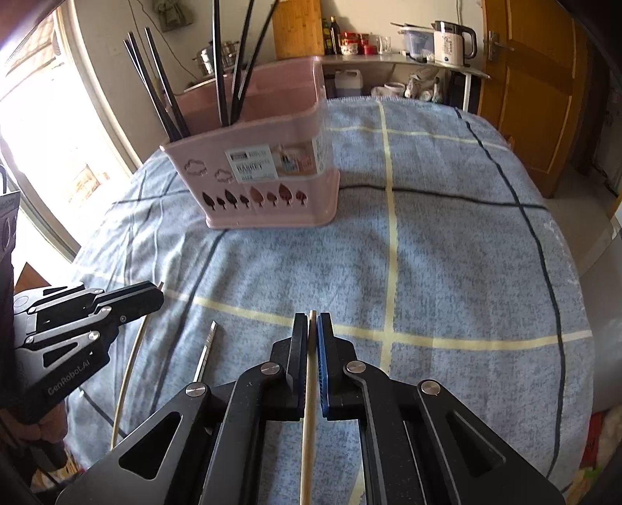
* **closer to camera (the spot at [127, 126] vs the spot at [444, 190]):** spot at [444, 190]
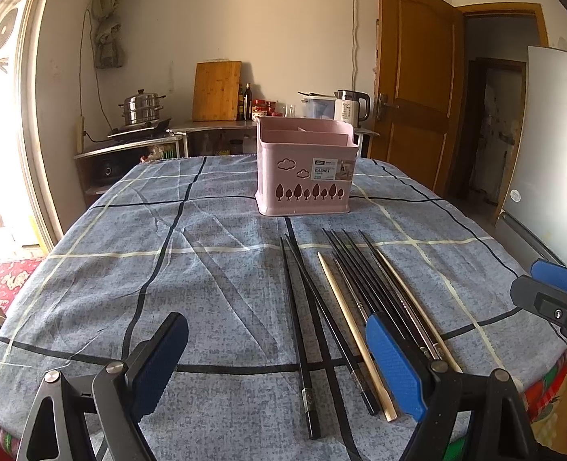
* **closer to camera (the spot at [339, 81] vs the spot at [153, 119]):** spot at [153, 119]
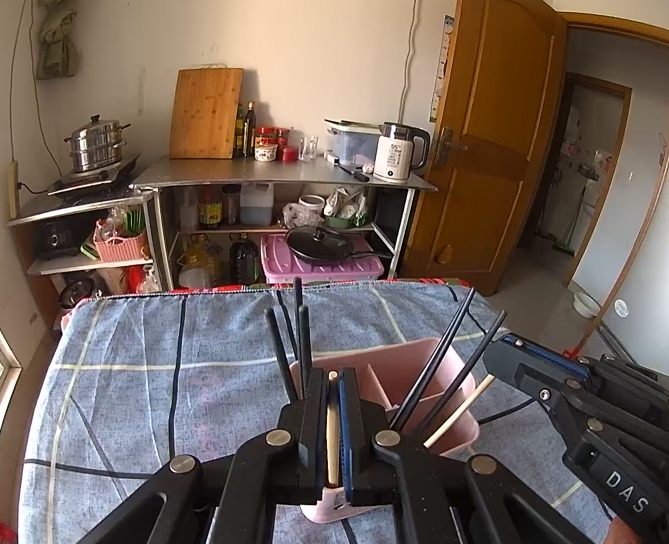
* **closer to camera (the spot at [389, 459] vs the spot at [226, 381]):** spot at [389, 459]
